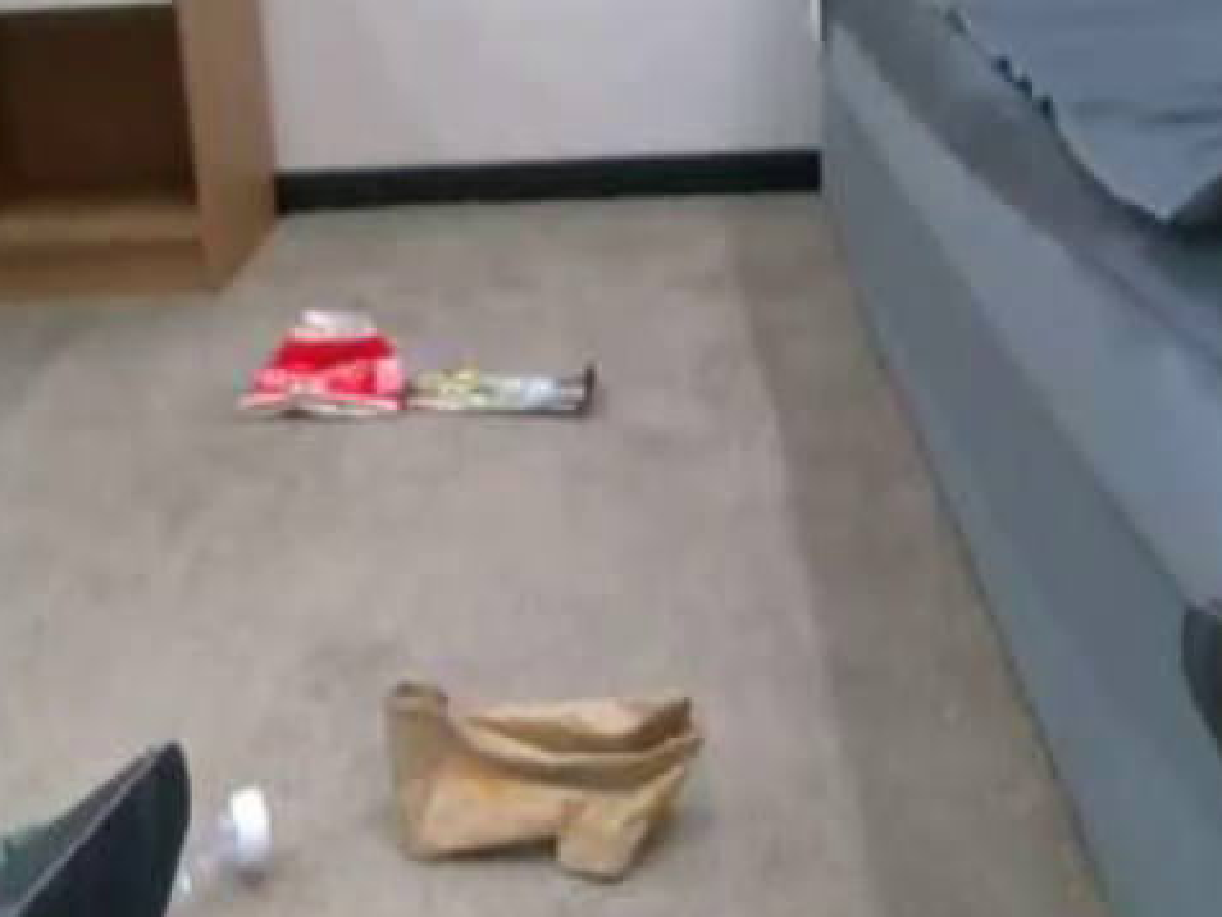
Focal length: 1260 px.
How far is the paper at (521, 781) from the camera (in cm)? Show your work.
Real size: about 16.7 cm
Opposite edges: (391, 774), (683, 791)
Size in the image = sqrt((683 - 391)^2 + (791 - 774)^2) = 292 px
Depth = focal length * real size / size in the image = 1260 * 16.7 / 292 = 72.1 cm
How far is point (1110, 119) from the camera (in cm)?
64.5
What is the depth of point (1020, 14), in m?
0.897
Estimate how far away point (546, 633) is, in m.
0.914
